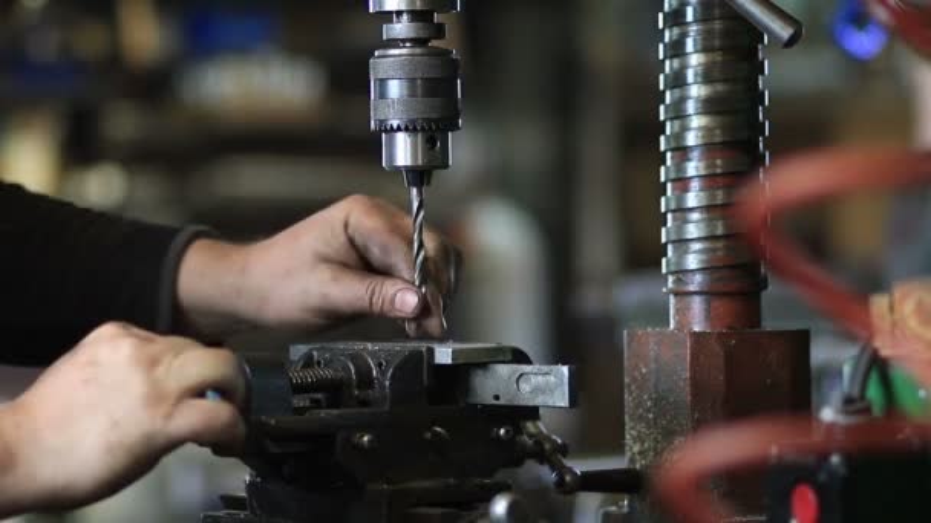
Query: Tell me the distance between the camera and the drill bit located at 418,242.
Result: 1.37 meters
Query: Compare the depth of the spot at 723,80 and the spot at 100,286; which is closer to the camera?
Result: The spot at 723,80
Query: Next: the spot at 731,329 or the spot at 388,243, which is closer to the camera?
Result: The spot at 731,329
